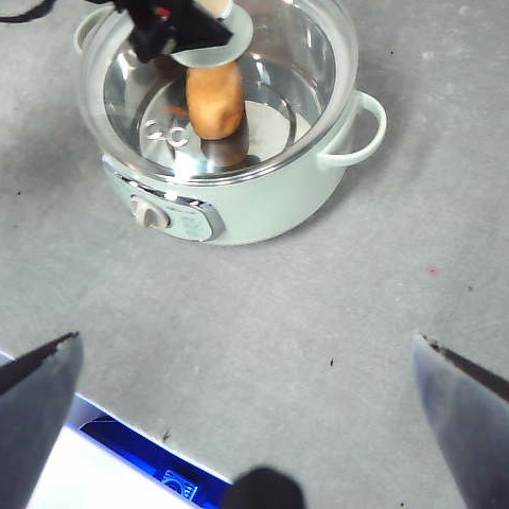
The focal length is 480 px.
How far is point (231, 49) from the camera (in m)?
0.38
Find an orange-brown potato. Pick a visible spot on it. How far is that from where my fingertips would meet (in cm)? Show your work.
Where the fingertips would meet: at (257, 345), depth ≈ 13.4 cm
Orange-brown potato: at (214, 98), depth ≈ 42.2 cm
Forward = object depth - fingertip depth = 42.2 - 13.4 = 28.8 cm
Right of the fingertips ≈ -3.8 cm
Down from the fingertips ≈ -16.3 cm
Distance = √(forward² + right² + down²) = √(28.8² + (-3.8)² + (-16.3)²) = 33.3 cm
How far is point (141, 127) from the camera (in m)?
0.49
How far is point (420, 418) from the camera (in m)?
0.42
